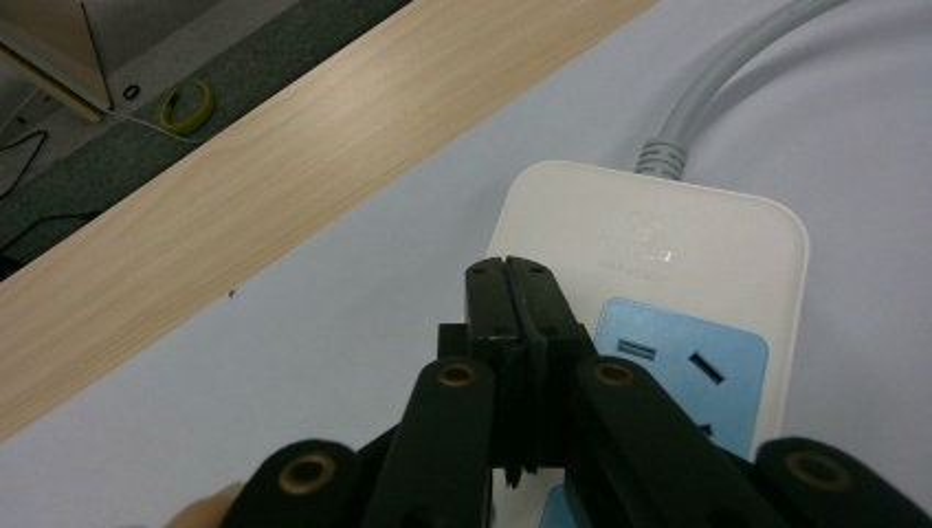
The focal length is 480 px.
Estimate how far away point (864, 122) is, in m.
0.14
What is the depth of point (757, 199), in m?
0.11
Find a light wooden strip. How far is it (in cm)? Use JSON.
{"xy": [458, 53], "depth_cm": 21.8}
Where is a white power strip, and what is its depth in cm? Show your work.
Pixel: (693, 249)
Endpoints: (540, 165), (792, 343)
Apparent size = √((792 - 540)² + (343 - 165)²) = 309 px
Actual size ≈ 7.1 cm
Distance = focal length · actual size / apparent size = 480 · 7.1 / 309 = 11.0 cm
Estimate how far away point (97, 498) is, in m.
0.16
